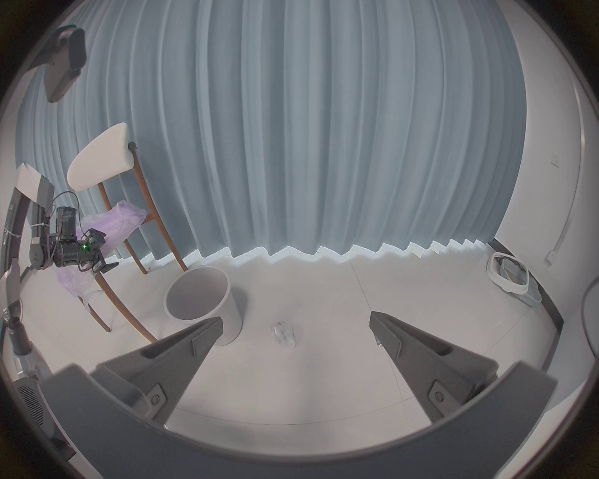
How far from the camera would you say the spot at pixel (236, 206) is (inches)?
29 in

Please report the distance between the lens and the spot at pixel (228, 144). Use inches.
23 in

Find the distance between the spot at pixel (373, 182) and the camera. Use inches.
28 in

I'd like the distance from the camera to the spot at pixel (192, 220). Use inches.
29 in

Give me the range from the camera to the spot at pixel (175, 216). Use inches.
30 in

